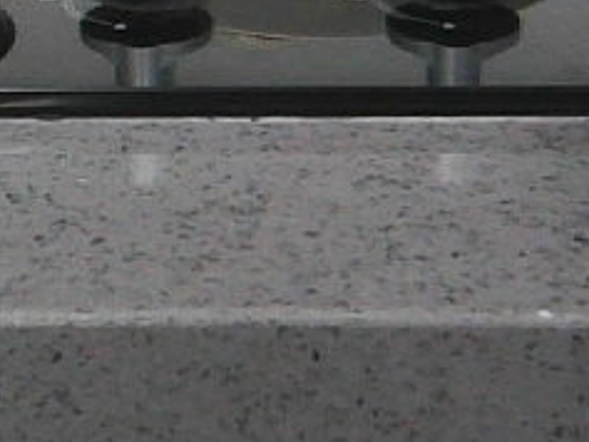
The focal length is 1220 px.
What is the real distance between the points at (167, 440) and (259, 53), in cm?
63.1
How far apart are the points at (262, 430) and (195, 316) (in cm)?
2.8
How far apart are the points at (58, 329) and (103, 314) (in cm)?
0.9
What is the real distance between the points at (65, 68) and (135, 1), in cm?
51.7
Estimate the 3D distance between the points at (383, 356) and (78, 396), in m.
0.060
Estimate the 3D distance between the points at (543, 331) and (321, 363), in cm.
4.2
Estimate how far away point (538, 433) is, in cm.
24.0
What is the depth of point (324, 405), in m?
0.239
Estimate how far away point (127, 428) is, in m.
0.242
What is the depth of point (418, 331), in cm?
23.2
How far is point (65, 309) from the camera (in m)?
0.233
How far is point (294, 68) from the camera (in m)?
0.865
